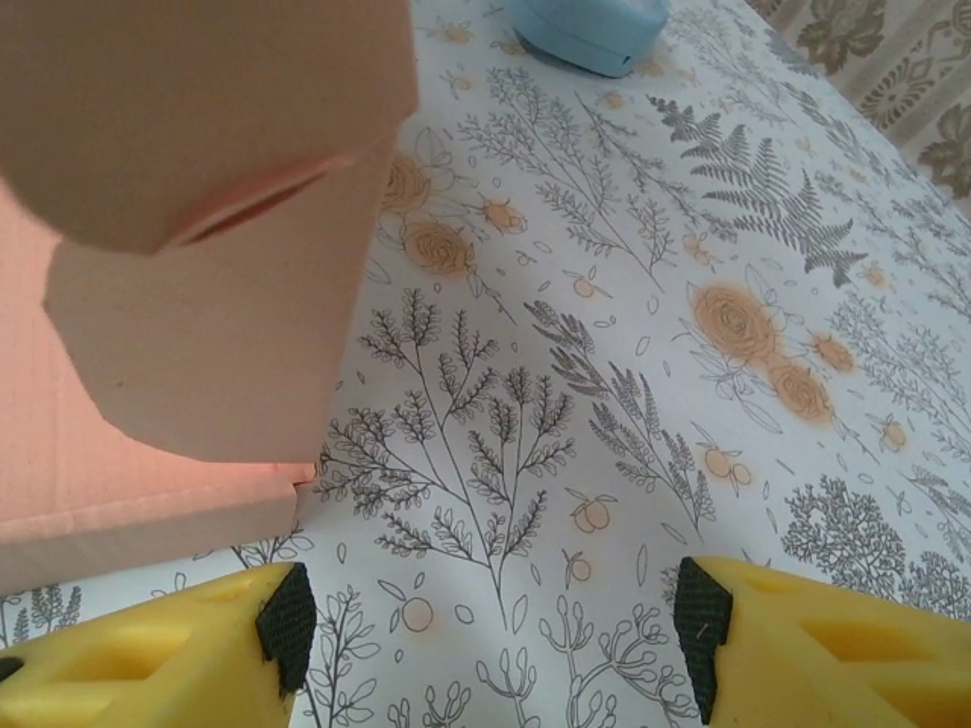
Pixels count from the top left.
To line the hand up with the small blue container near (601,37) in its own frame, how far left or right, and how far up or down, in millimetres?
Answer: 62 mm right, 98 mm up
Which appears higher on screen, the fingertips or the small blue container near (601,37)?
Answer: the small blue container near (601,37)
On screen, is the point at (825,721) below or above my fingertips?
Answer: below
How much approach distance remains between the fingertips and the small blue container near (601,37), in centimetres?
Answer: 29.7 cm
